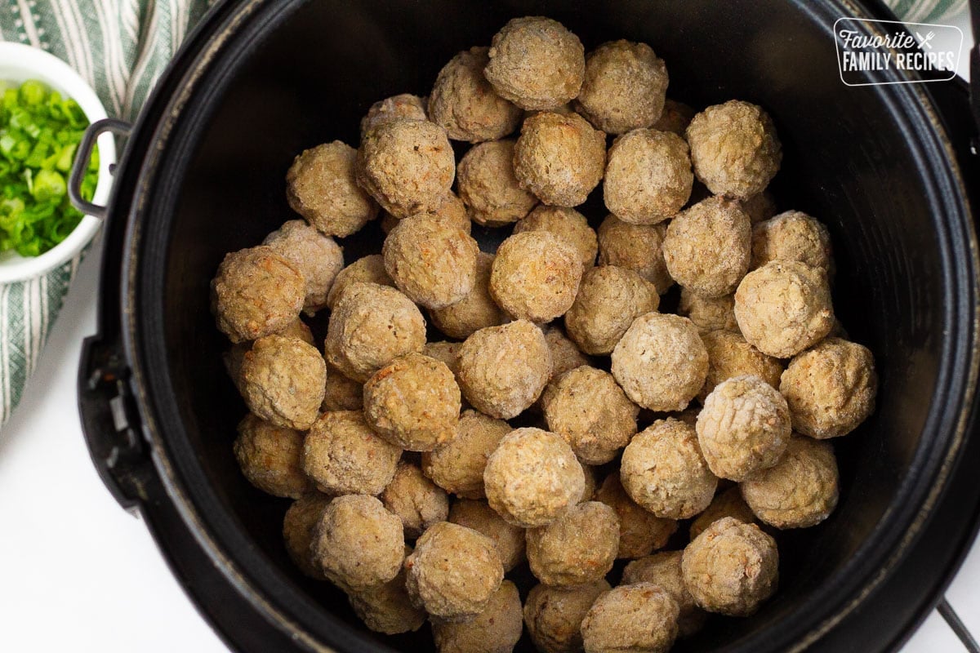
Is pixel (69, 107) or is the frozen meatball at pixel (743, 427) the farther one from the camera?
pixel (69, 107)
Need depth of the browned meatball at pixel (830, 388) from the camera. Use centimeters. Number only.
35.6
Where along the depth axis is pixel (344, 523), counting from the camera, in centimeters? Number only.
34.8
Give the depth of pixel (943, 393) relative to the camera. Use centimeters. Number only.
32.3
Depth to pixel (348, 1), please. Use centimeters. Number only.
36.3
